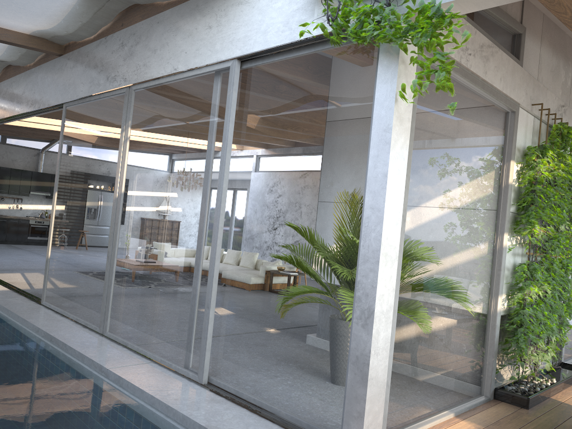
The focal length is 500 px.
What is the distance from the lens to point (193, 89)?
4.57 metres

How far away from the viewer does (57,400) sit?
362 centimetres

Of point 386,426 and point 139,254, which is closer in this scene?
point 386,426

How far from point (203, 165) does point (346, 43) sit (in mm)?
1643

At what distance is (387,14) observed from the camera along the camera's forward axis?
9.77ft

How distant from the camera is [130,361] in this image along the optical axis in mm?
4539

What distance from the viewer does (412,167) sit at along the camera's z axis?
3.31m

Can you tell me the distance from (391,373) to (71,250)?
14.6 ft

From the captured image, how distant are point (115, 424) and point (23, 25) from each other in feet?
16.9

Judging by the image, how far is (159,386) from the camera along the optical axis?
396 centimetres

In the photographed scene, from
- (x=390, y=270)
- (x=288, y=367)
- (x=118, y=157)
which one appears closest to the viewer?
(x=390, y=270)

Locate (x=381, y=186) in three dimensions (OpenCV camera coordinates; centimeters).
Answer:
(58, -17, 303)

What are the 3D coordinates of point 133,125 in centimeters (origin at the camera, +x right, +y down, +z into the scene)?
(-164, -96, 532)

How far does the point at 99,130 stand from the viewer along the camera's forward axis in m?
5.88

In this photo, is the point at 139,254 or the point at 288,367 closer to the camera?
the point at 288,367

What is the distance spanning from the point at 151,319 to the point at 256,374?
4.74 feet

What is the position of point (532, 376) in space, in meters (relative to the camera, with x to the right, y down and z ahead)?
(2.37, 1.56, 4.77)

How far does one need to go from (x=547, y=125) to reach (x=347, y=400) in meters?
3.34

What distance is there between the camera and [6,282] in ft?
26.7

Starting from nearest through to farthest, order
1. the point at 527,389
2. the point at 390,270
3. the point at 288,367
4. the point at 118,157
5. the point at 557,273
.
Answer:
the point at 390,270, the point at 288,367, the point at 527,389, the point at 557,273, the point at 118,157

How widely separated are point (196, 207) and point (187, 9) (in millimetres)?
1936

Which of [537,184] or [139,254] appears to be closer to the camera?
[537,184]

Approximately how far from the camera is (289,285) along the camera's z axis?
11.9 feet
